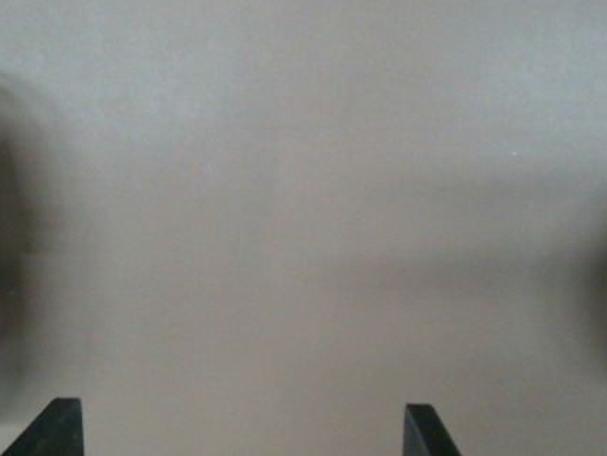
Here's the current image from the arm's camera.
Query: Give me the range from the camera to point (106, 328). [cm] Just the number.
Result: 61.6
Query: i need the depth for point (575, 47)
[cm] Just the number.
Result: 56.9
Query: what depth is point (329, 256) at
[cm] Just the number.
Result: 60.3
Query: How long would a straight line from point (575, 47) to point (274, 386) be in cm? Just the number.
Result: 48.6
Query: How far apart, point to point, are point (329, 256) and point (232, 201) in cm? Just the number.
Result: 12.2
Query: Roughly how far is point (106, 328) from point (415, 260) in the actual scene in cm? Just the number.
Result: 35.7
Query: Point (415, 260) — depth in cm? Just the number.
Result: 60.4
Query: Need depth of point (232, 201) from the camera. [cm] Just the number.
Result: 59.0
